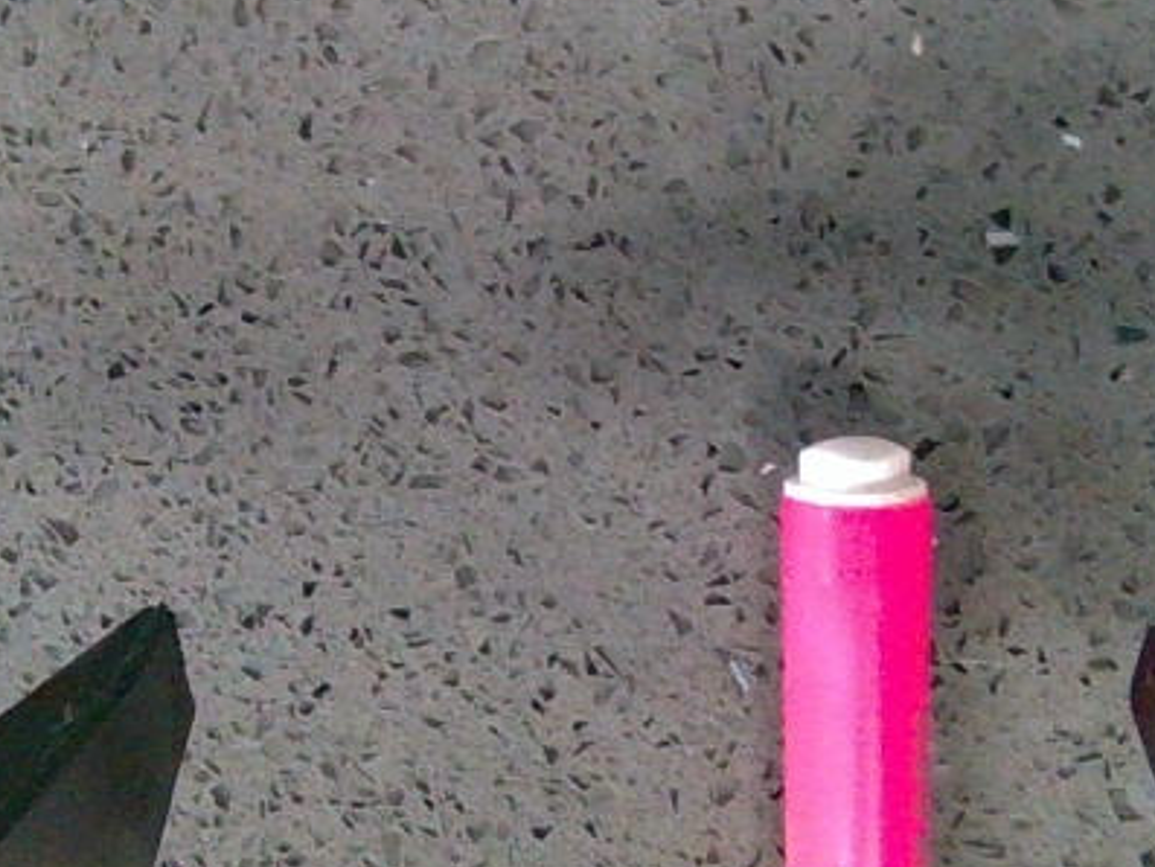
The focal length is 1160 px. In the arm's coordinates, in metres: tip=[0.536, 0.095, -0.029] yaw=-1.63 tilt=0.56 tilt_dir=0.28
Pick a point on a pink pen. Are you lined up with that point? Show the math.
Pink pen: pixel (856, 510)
Where the gripper would land: (673, 581)
Gap right in the picture ≈ 0.019 m
Gap up in the picture ≈ 0.010 m
Picture right, in the arm's axes = (cos(yaw), sin(yaw)) = (cos(-1.63), sin(-1.63)) = (-0.059, -0.998)
Picture up, in the arm's axes = (-sin(yaw), cos(yaw)) = (0.998, -0.059)
Move = gap right × picture right + gap up × picture up = 0.019 × (-0.059, -0.998) + 0.010 × (0.998, -0.059) = (0.009, -0.020) m
Goal = tip + move = (0.536, 0.095) + (0.009, -0.020) = (0.545, 0.075) m
Length of the move = √(0.009² + (-0.020)²) = 0.022 m
Lined up (within 0.02 m)? 0.022 ≥ 0.02, so no
